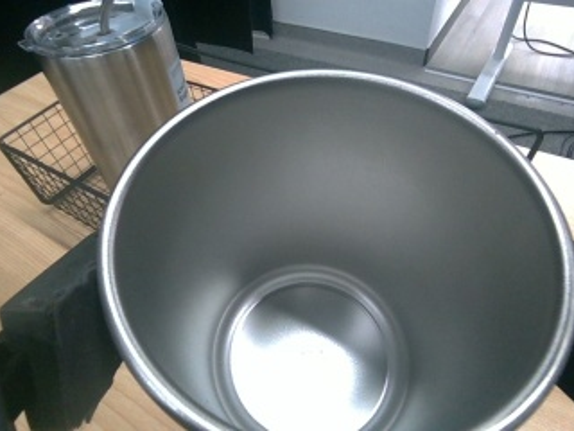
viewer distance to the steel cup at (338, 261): 4.5 inches
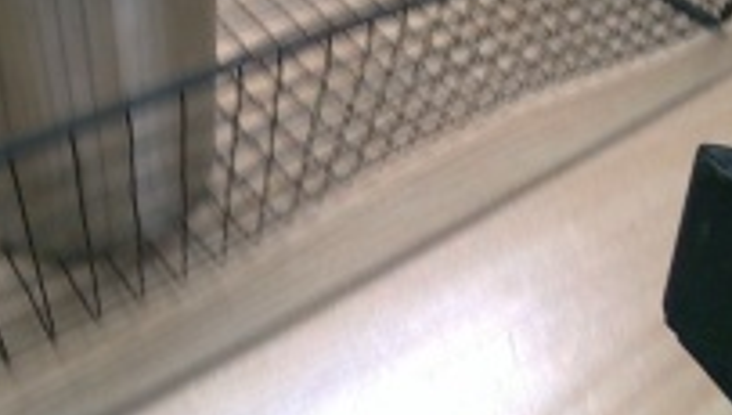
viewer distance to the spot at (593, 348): 9.3 inches
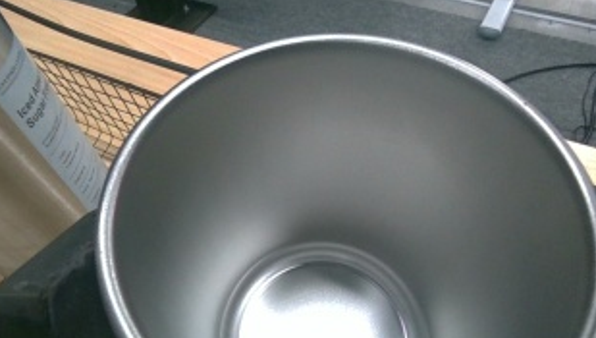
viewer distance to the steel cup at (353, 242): 4.4 inches
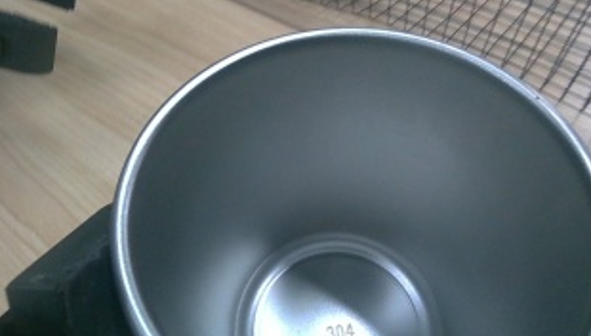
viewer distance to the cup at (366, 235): 4.5 inches
